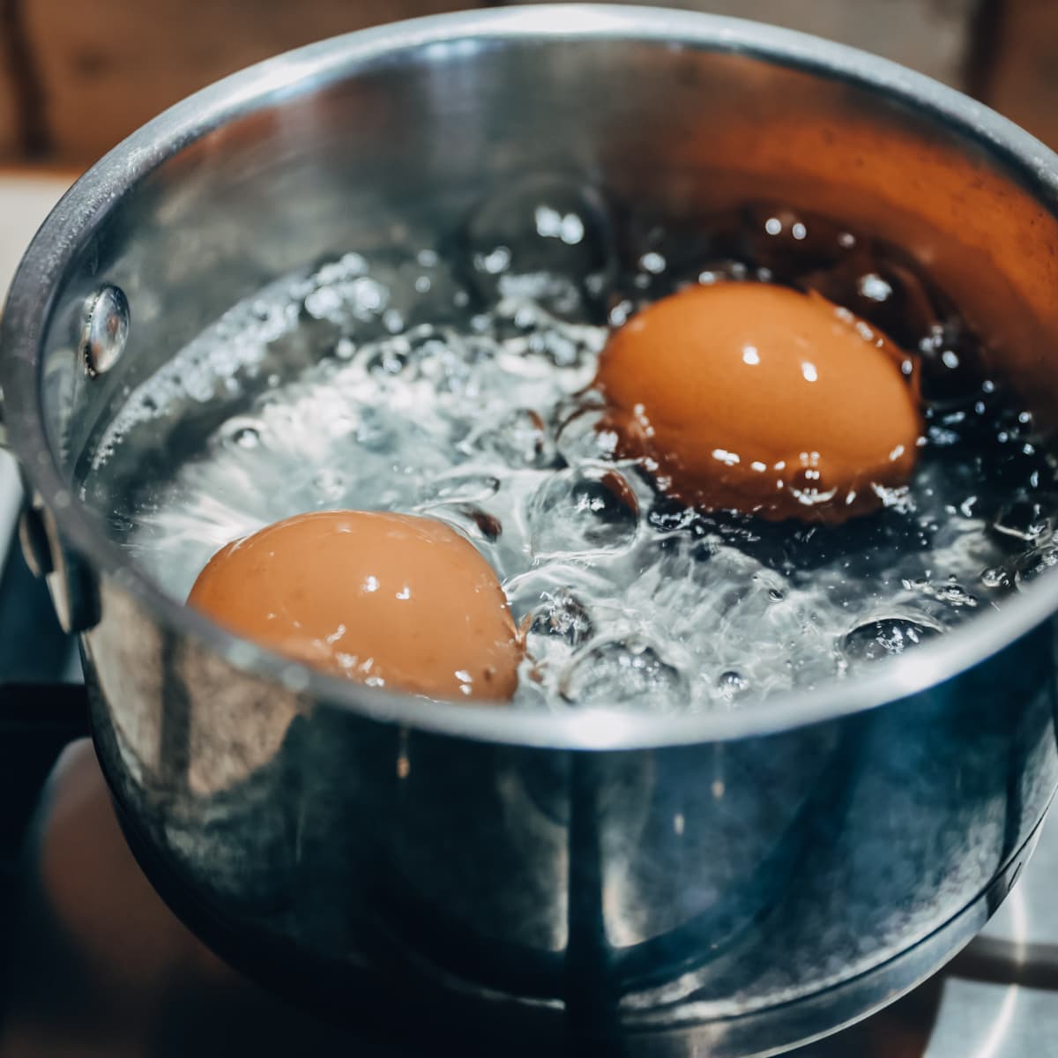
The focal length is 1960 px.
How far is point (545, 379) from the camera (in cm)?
39.4
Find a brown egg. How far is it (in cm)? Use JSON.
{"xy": [368, 603], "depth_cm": 30.1}
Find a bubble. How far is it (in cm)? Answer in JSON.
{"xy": [541, 244], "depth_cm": 41.8}
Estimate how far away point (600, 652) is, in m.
0.324
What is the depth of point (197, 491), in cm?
36.8
